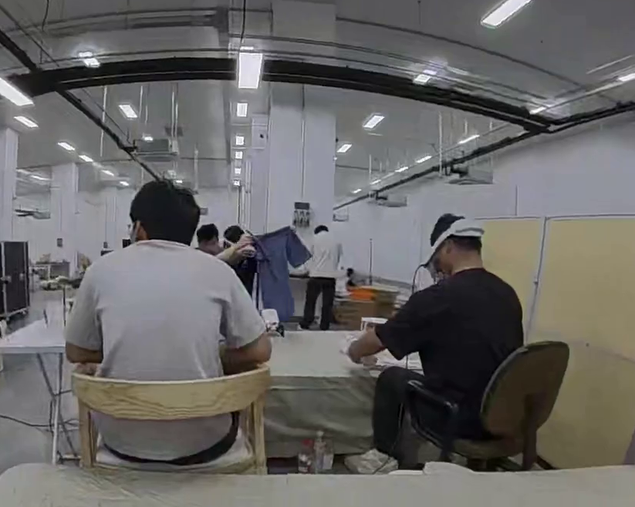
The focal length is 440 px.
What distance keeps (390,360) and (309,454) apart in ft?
2.057

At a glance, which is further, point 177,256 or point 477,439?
point 477,439

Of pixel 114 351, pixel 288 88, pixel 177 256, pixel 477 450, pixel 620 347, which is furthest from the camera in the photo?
pixel 288 88

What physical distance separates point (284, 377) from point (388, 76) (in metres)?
5.598

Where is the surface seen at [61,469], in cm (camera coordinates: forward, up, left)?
(82.8, -49.5, 61.0)

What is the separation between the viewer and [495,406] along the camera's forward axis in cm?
139.3

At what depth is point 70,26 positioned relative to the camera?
5.639m

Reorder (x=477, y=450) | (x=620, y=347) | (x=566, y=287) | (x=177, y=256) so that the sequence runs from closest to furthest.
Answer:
(x=177, y=256) < (x=477, y=450) < (x=620, y=347) < (x=566, y=287)

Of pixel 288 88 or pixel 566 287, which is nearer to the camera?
pixel 566 287

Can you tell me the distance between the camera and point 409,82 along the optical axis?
6.368 metres

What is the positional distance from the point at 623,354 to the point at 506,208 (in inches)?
77.26

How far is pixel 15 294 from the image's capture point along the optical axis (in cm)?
550.5

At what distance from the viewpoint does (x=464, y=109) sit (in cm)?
672.4

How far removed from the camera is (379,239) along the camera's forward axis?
7654mm

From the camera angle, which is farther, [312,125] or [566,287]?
[312,125]

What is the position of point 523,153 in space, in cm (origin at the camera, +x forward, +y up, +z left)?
(858.1, 223.8, -423.8)

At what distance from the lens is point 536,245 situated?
2539 mm

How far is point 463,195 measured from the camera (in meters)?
3.786

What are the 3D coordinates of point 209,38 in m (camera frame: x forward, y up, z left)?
(5.944, 3.228, 1.402)

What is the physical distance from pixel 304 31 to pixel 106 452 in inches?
273.99

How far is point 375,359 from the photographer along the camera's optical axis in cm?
218.8

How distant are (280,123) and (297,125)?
254mm

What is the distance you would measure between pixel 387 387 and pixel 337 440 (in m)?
0.358
